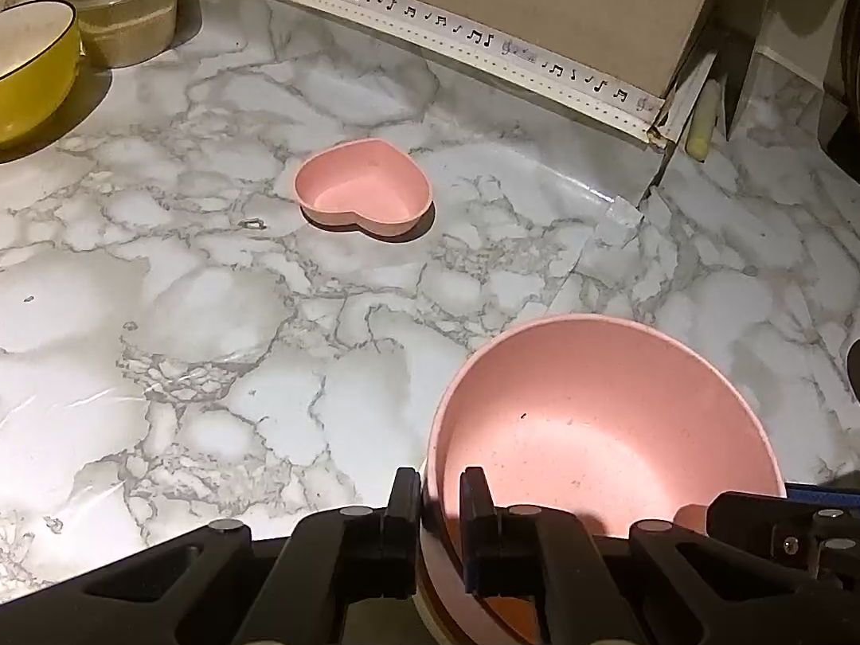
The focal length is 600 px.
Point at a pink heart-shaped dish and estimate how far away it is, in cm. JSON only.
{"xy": [364, 183], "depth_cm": 33.9}
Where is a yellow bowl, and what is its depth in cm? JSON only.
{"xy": [5, 79], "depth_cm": 26.6}
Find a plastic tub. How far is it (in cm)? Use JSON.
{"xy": [125, 29], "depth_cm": 36.7}
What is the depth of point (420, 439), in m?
0.26
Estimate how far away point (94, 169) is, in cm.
32.7
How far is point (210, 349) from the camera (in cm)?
27.0
